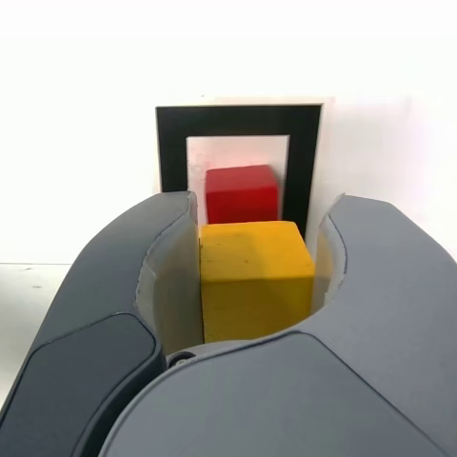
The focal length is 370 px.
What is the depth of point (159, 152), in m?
0.231
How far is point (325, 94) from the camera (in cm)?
21.2
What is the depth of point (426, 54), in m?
0.200
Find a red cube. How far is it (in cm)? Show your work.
Location: (242, 194)
Opposite edges: (205, 196), (278, 192)
Size in pixels = sqrt((278 - 205)^2 + (196 - 192)^2) = 73 px
Real size: about 4.0 cm
Distance = focal length * real size / size in pixels = 370 * 4.0 / 73 = 20.3 cm
